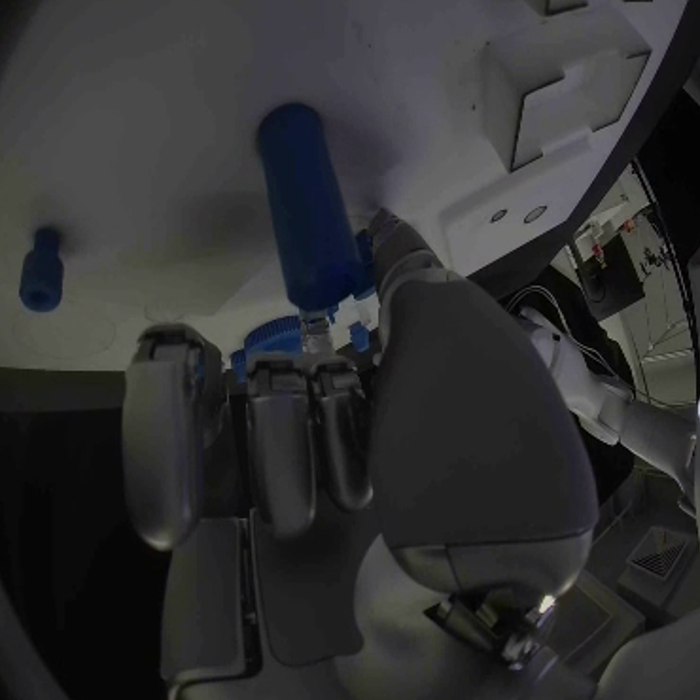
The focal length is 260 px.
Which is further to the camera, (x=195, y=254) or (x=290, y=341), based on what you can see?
(x=290, y=341)

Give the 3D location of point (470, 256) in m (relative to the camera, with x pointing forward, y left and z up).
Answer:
(0.201, -0.105, 0.065)

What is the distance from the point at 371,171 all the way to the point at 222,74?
0.224ft

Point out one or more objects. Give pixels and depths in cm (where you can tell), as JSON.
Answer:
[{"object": "blue cylinder", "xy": [309, 222], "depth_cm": 4.4}, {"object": "white board", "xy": [159, 84]}, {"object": "small blue pin", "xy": [42, 269]}]

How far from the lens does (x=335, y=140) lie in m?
0.064

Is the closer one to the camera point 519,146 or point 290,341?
point 519,146

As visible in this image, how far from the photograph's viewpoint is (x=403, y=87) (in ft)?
0.200

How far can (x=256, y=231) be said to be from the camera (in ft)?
0.265

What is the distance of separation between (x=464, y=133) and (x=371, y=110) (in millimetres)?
54

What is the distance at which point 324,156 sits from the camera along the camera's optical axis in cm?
4.9

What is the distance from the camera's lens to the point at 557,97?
0.162ft

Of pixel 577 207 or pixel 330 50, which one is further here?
pixel 577 207

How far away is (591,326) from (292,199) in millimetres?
1700

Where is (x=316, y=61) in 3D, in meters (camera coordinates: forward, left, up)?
(0.040, 0.009, 0.048)

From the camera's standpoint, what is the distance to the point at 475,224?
0.478ft

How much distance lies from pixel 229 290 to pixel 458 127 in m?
0.113

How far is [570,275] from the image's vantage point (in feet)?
3.782

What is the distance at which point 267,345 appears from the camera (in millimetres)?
195
